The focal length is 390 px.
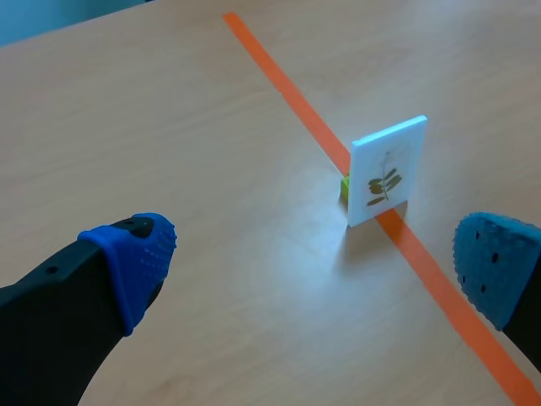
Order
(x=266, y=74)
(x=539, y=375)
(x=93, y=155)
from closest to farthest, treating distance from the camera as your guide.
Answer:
(x=539, y=375) → (x=93, y=155) → (x=266, y=74)

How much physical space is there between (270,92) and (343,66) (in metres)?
0.092

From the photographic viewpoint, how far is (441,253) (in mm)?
311

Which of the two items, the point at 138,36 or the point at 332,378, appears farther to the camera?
the point at 138,36

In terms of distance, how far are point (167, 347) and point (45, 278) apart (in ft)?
0.786

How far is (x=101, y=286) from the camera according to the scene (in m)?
0.086

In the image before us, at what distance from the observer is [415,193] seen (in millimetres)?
345

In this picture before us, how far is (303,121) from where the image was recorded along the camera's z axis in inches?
16.06

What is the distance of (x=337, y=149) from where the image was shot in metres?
0.383

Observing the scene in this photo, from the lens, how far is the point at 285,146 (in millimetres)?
391

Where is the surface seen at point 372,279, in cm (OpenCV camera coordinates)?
(8.1, 6.1, 30.5)

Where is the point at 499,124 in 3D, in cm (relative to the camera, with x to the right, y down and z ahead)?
(22.9, -7.9, 37.9)

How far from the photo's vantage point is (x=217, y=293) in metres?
0.312

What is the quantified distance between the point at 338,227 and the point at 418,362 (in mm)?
123

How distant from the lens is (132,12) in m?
0.556

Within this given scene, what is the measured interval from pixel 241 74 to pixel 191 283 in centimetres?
25.8

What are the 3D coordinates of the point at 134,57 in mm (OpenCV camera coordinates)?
(-172, -183, 497)

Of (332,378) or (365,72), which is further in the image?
(365,72)

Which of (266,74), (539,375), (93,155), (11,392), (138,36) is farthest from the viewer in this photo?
(138,36)

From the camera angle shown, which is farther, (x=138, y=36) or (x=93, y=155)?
(x=138, y=36)

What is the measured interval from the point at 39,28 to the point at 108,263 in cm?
107.8

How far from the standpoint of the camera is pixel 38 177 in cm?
40.1

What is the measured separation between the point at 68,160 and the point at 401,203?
0.336 metres
